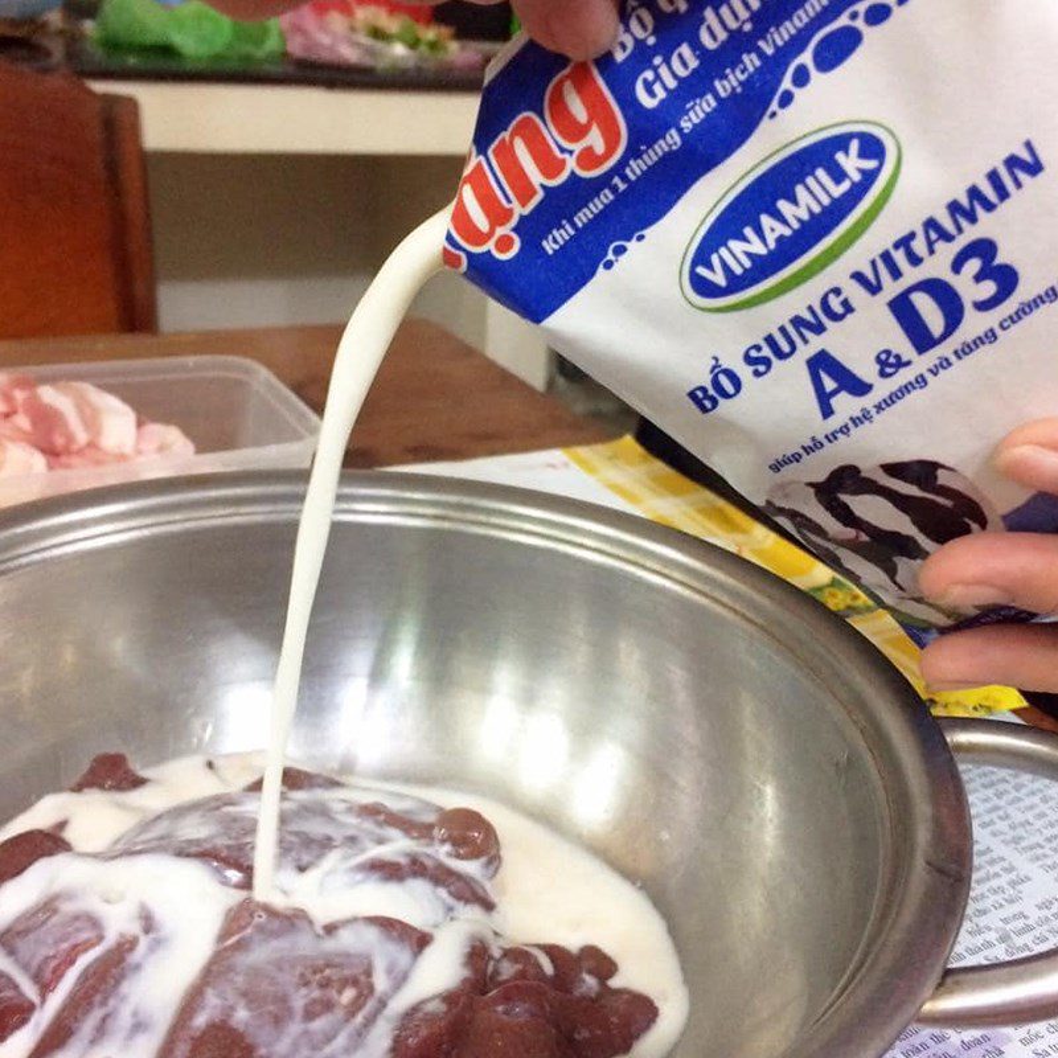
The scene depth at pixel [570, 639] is 422 millimeters.
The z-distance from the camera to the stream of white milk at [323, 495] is 394 millimeters.
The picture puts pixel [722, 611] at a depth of 392 millimeters.
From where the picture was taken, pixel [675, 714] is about 408 millimeters away.
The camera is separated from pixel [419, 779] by 430 millimeters.
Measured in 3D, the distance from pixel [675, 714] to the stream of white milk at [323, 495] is 92 millimeters.
